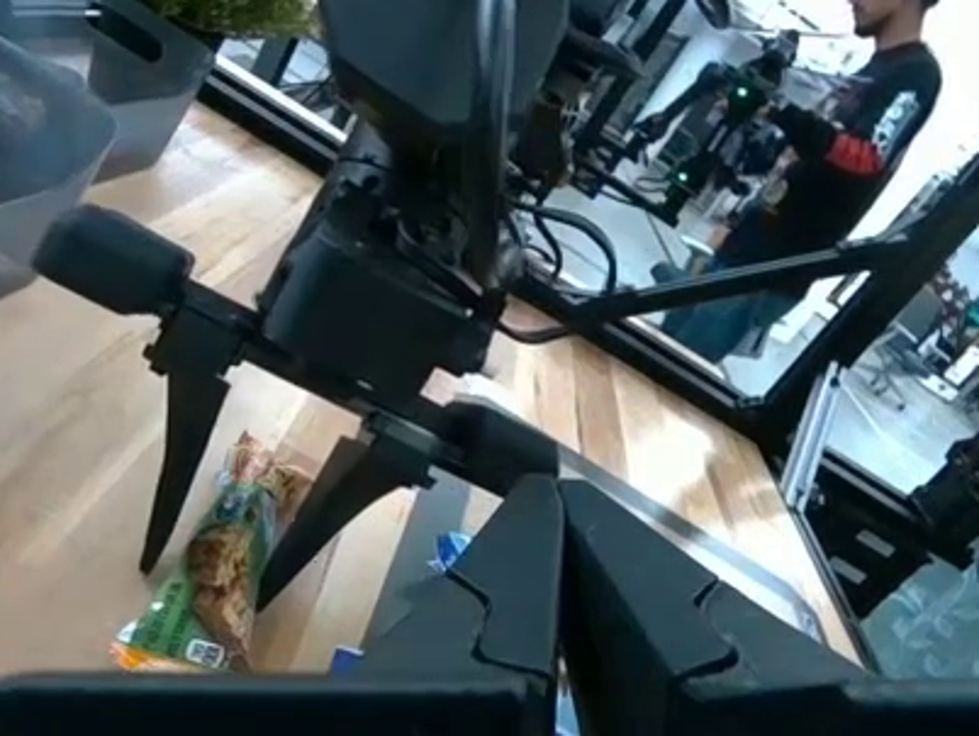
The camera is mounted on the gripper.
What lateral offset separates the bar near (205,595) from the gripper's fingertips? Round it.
Left: 0.11 meters
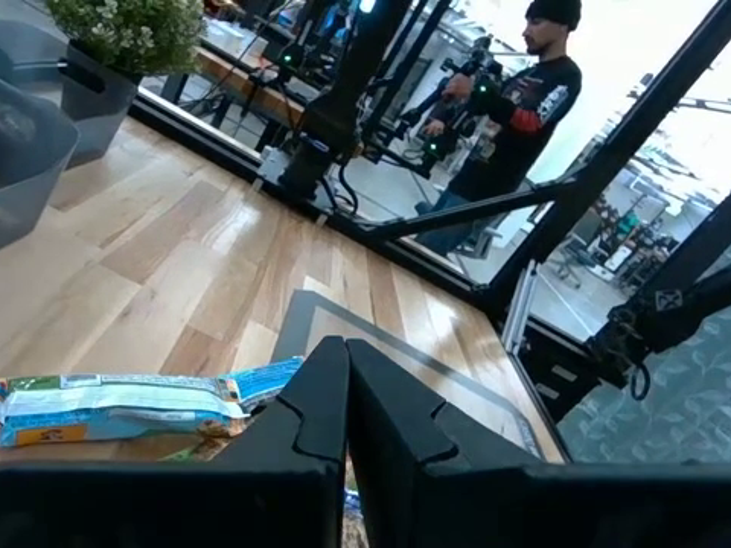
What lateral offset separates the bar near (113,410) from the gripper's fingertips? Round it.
Left: 0.11 meters
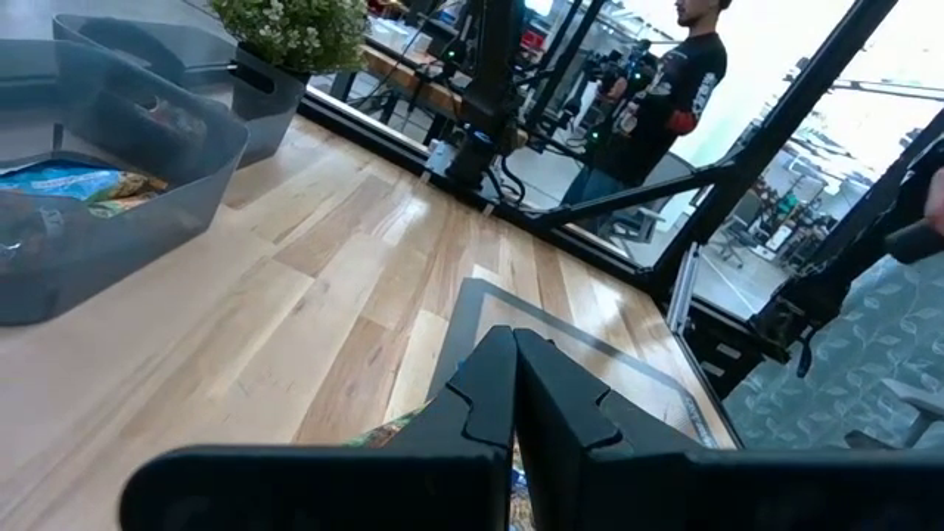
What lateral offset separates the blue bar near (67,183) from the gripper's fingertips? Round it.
Left: 0.30 meters
